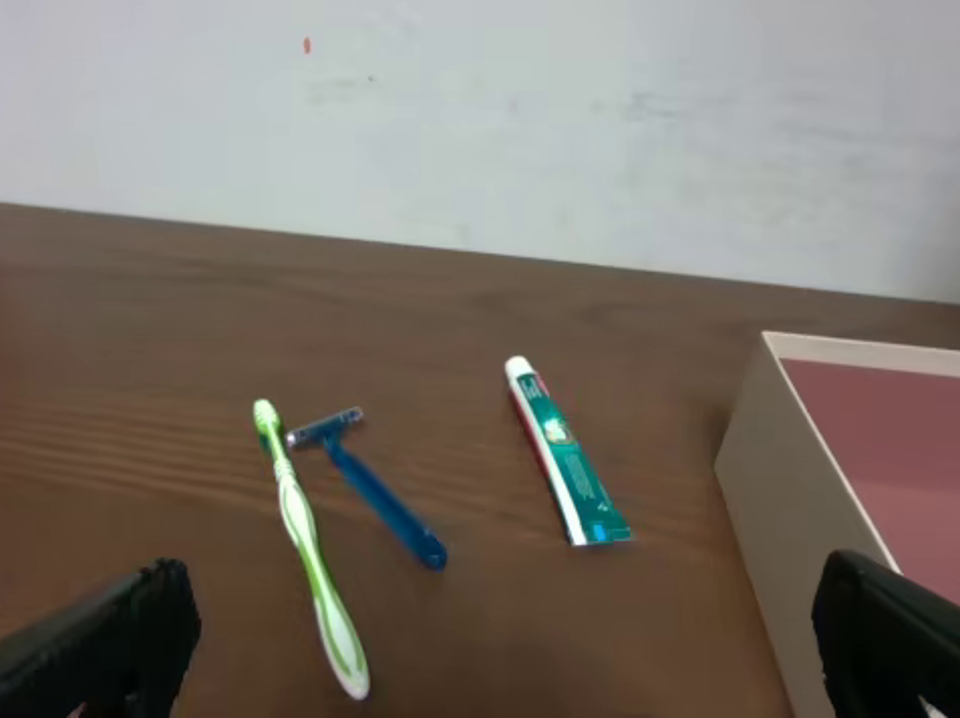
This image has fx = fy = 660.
Operator: In gripper-forward terms, how far away is the toothpaste @ [594, 523] from the tips? Use centimeters.
Robot: approximately 18.2 cm
Operator: How far does the hand have to reach forward to get level with the blue razor @ [321, 433]? Use centimeters.
Robot: approximately 24.1 cm
Operator: From the fingertips, how would one move along the gripper's axes to arrive at the toothbrush @ [339, 638]? Use centimeters.
Robot: left: 5.8 cm, down: 13.9 cm and forward: 10.9 cm
Operator: Left or right: which way must the jaws travel to line up with the blue razor @ [321, 433]?
Robot: left
